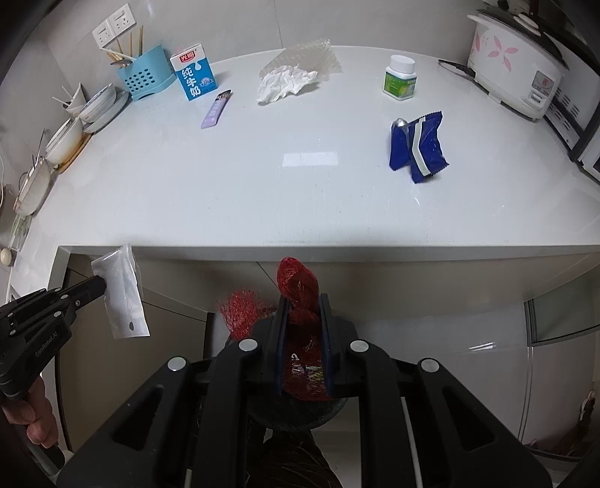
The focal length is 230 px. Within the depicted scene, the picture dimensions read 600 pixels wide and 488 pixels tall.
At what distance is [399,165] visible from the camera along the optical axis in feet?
0.727

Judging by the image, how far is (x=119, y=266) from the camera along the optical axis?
0.499 ft

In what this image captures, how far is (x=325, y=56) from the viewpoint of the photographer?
34.4 centimetres

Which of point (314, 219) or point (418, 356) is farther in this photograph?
point (418, 356)

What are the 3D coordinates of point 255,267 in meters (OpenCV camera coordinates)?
(-0.071, 0.031, 0.319)

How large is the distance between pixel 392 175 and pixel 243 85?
0.331 m

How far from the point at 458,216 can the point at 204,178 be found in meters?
0.285

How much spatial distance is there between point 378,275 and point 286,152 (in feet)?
0.673

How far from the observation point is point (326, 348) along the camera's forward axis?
0.247ft

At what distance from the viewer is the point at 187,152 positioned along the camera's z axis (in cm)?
27.7

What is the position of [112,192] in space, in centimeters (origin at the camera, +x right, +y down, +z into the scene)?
(-31.7, -8.6, 27.2)

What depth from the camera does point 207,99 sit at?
34.6cm

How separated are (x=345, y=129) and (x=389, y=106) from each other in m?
0.097

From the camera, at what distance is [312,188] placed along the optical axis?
8.86 inches

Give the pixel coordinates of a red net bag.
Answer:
[300,297]

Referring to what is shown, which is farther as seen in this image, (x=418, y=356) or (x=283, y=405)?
(x=418, y=356)

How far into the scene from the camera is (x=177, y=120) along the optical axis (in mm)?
328

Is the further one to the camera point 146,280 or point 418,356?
point 418,356
